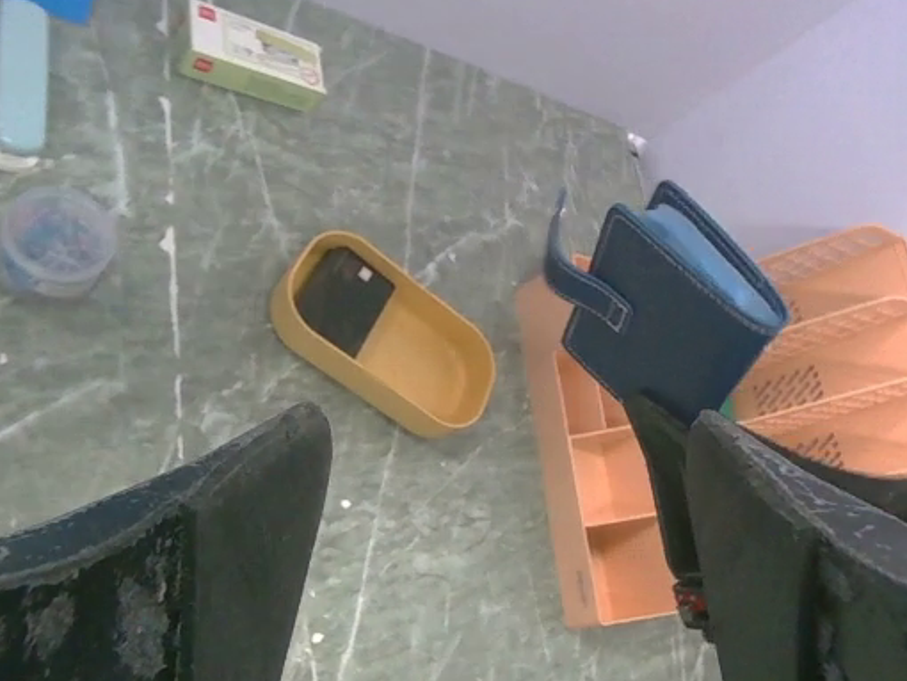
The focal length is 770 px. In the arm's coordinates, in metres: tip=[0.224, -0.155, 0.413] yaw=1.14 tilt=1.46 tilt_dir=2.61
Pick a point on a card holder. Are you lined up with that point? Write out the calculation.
Card holder: pixel (680, 312)
Going straight down, the gripper lands at: (18, 642)
Gap right in the picture ≈ 0.121 m
Gap up in the picture ≈ 0.096 m
Picture right, in the arm's axes = (cos(yaw), sin(yaw)) = (cos(1.14), sin(1.14)) = (0.418, 0.909)
Picture up, in the arm's axes = (-sin(yaw), cos(yaw)) = (-0.909, 0.418)
Move = gap right · picture right + gap up · picture up = 0.121 · (0.418, 0.909) + 0.096 · (-0.909, 0.418) = (-0.037, 0.150) m
Target = tip + move = (0.224, -0.155) + (-0.037, 0.150) = (0.187, -0.005) m
Distance to move = √((-0.037)² + 0.150²) = 0.154 m
Lined up (within 0.02 m)? 0.154 ≥ 0.02, so no
